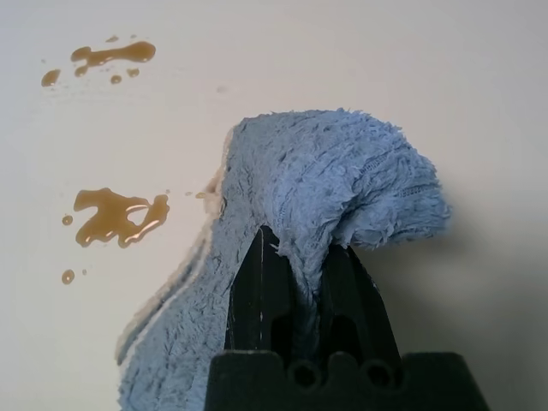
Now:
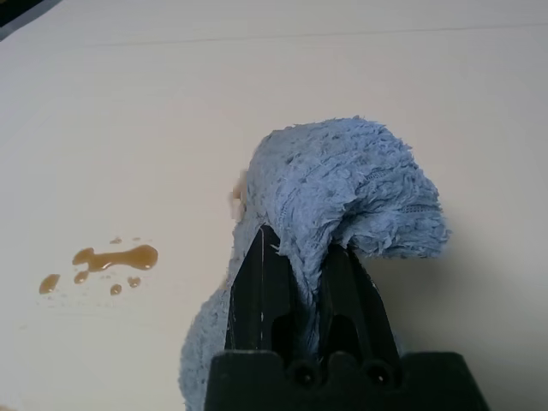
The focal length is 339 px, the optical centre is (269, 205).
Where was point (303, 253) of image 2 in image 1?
moved
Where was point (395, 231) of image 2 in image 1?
moved
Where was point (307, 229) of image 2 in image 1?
moved
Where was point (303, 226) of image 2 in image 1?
moved
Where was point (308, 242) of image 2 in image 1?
moved
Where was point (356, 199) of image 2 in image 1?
moved
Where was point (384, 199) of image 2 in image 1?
moved
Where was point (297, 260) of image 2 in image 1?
moved
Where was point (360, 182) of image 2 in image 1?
moved
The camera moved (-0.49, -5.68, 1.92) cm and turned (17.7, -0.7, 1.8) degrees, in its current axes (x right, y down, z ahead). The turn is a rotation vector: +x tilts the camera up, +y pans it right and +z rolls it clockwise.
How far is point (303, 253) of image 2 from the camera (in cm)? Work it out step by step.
Same point in image 1: it moved, so can't triangulate
Depth by eye ≈ 9.5 cm
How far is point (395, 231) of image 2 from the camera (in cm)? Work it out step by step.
Same point in image 1: it moved, so can't triangulate
Depth by eye ≈ 10.2 cm
